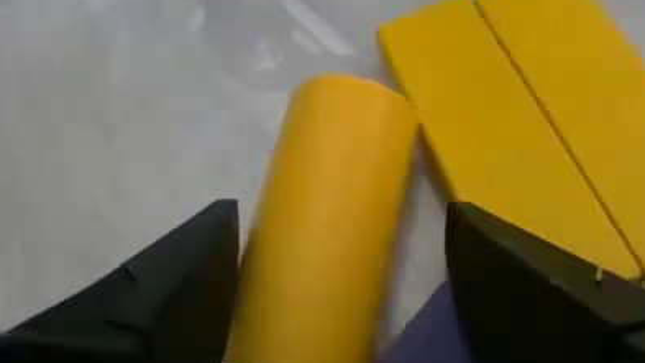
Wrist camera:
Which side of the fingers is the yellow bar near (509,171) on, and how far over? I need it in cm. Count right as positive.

+3.4

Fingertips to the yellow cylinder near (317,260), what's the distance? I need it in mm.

15

